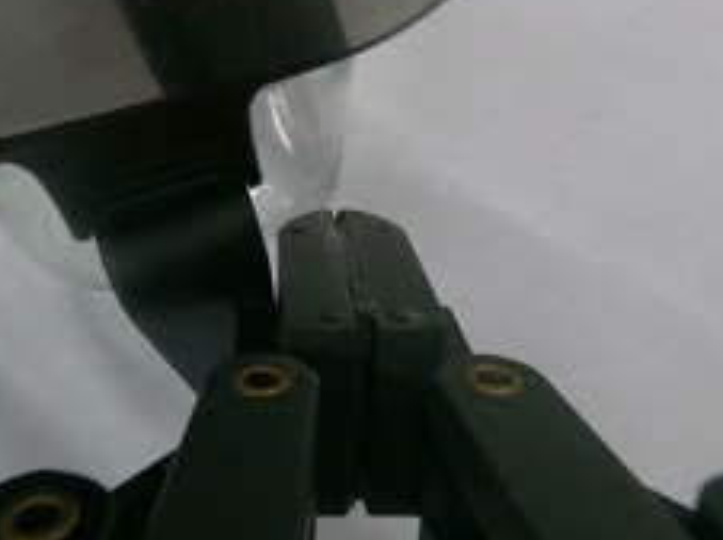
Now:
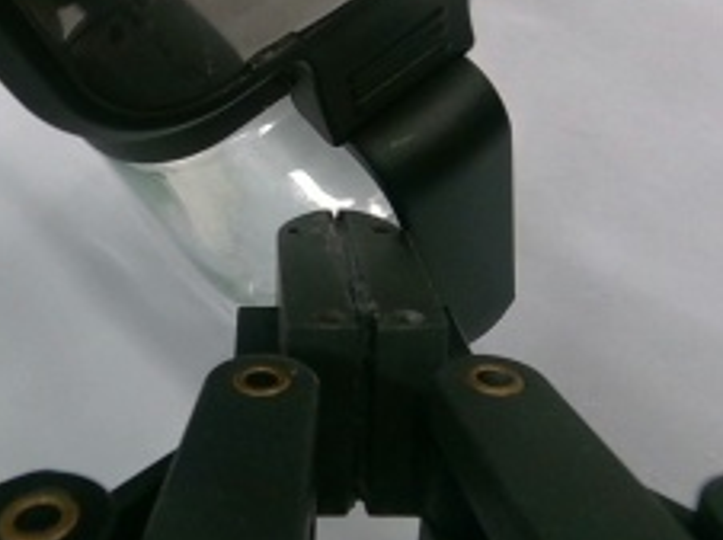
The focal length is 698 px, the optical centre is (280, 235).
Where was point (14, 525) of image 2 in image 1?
on the gripper
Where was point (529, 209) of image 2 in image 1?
hidden
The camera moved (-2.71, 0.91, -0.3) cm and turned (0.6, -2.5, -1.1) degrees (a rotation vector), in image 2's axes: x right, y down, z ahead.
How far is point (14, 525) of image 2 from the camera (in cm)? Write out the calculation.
Match in image 1: it moves with the camera, so can't triangulate
Depth by eye: about 5.4 cm
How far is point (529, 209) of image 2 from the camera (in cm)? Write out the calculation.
Match in image 1: hidden, so can't triangulate
Depth by eye: about 15.6 cm
